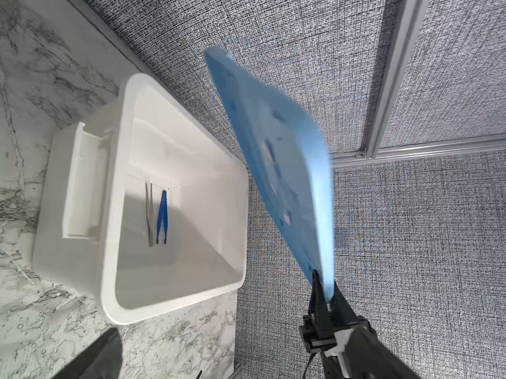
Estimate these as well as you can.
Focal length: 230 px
**How much up or down, in end-effector terms, separates the jaws' aim from the white bin at pixel [141, 141]?**
Up by 19mm

**For alignment with the silver tweezers at pixel [148, 192], is a left correction of the hand required?
(1) No (2) Yes**
(2)

**Is the white bin at pixel [141, 141] further left than the gripper is?
(1) No (2) Yes**
(2)

**From the tips of the fingers, how far forward along the approach axis is the silver tweezers at pixel [148, 192]?
(1) 367mm (2) 709mm**
(1)

**Quick check: fingertips to the white bin at pixel [141, 141], along the approach axis, how far?
(1) 298mm (2) 187mm**
(1)

